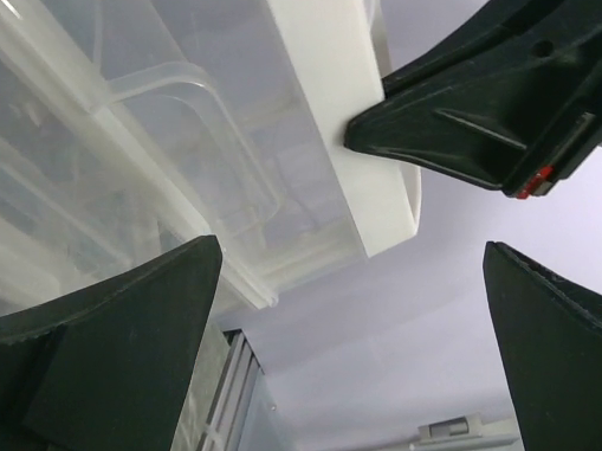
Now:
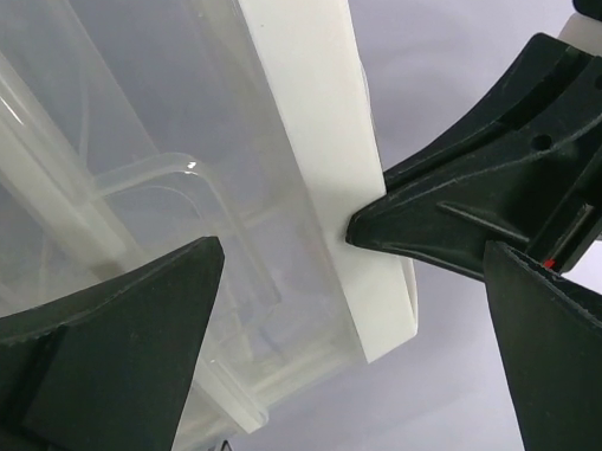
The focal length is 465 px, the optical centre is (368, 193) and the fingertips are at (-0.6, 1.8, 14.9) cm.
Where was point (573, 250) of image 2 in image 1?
[570, 157]
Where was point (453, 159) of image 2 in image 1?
[452, 65]
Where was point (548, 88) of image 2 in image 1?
out of view
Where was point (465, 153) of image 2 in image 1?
[465, 59]
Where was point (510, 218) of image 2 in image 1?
[509, 125]
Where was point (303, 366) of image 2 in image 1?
[309, 255]
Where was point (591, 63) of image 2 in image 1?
out of view
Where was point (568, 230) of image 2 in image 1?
[566, 138]
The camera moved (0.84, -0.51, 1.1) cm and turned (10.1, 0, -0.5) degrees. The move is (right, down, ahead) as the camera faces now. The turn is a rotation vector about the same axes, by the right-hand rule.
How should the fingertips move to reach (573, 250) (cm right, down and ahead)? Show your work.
In image 1: (570, 157)
Lens distortion: small
With the camera's turn undone = (570, 157) rotated by (-10.1, 0, 0.5) degrees = (570, 241)
Disparity in y = 241 - 250 = -9 px, too small to triangulate
Depth: about 19.5 cm
Right of the camera = (x - centre x) * depth / focal length = (573 - 368) * 19.5 / 465 = 8.6 cm
Down from the camera = (y - centre y) * depth / focal length = (250 - 193) * 19.5 / 465 = 2.4 cm
From the fingertips = (right, down, depth) - fingertips = (8.6, 2.4, 19.5) - (-0.6, 1.8, 14.9) = (9.2, 0.6, 4.6) cm
Between the fingers? no
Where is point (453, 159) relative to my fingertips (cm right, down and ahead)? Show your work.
In image 1: (452, 65)
Lens distortion: small
With the camera's turn undone = (452, 65) rotated by (-10.1, 0, 0.5) degrees = (450, 151)
Disparity in y = 151 - 159 = -8 px, too small to triangulate
Depth: about 18.5 cm
Right of the camera = (x - centre x) * depth / focal length = (453 - 368) * 18.5 / 465 = 3.4 cm
Down from the camera = (y - centre y) * depth / focal length = (159 - 193) * 18.5 / 465 = -1.4 cm
From the fingertips = (right, down, depth) - fingertips = (3.4, -1.4, 18.5) - (-0.6, 1.8, 14.9) = (4.0, -3.2, 3.6) cm
Between the fingers? no
